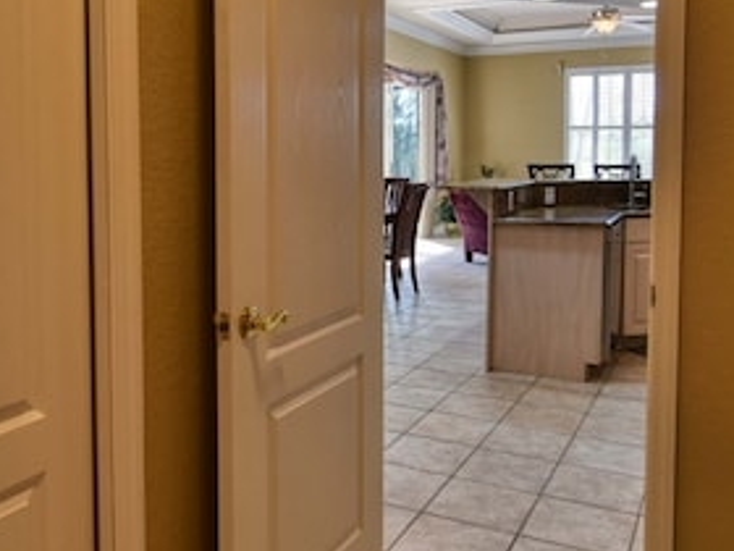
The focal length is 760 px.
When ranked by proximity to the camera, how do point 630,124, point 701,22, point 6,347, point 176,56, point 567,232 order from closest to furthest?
1. point 6,347
2. point 176,56
3. point 701,22
4. point 567,232
5. point 630,124

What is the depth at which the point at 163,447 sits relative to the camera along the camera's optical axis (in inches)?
59.9

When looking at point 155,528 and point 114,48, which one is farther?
point 155,528

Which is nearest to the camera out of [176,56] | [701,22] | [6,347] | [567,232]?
[6,347]

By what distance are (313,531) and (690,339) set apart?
987 millimetres

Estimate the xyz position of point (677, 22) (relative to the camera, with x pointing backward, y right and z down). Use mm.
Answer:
(-1728, 695, -576)

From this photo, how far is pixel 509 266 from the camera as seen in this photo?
4352 mm

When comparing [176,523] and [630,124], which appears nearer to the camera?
[176,523]

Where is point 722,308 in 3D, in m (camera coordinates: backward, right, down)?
(-1.83, 0.80, 0.06)

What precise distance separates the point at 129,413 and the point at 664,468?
1269mm

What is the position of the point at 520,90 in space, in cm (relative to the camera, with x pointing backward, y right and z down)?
(-1028, 205, -253)

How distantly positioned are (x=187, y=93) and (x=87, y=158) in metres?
0.27

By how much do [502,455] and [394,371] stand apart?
1.19 meters

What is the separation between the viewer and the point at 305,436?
177 cm

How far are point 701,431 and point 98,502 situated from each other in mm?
1359

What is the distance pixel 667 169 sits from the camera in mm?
1804

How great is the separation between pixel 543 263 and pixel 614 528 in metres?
1.82

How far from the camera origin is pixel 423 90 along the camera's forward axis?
374 inches

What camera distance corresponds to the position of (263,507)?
5.34ft

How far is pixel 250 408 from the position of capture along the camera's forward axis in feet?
5.04

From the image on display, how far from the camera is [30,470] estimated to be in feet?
4.14

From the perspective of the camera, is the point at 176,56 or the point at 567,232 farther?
the point at 567,232

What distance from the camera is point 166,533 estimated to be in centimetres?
156
